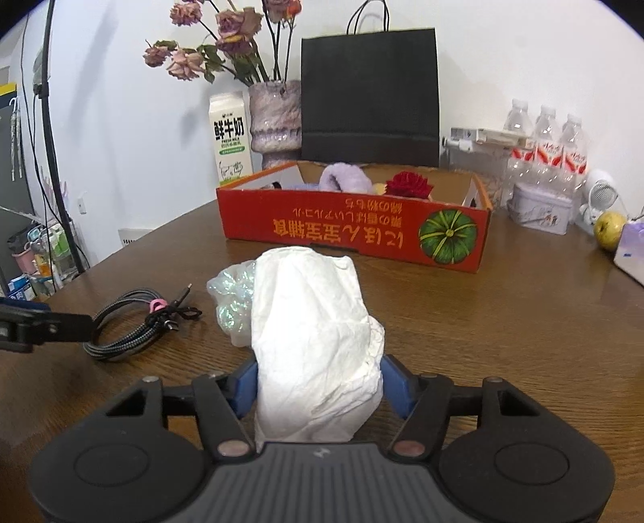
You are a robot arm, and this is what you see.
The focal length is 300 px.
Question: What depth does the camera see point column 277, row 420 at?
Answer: 11.1 centimetres

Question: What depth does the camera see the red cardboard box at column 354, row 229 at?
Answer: 31.0 centimetres

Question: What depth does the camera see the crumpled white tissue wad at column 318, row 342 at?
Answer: 12.2 centimetres

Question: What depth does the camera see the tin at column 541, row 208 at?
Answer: 38.0 centimetres

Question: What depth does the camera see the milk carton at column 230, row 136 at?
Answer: 50.8 centimetres

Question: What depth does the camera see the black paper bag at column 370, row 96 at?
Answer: 42.6 centimetres

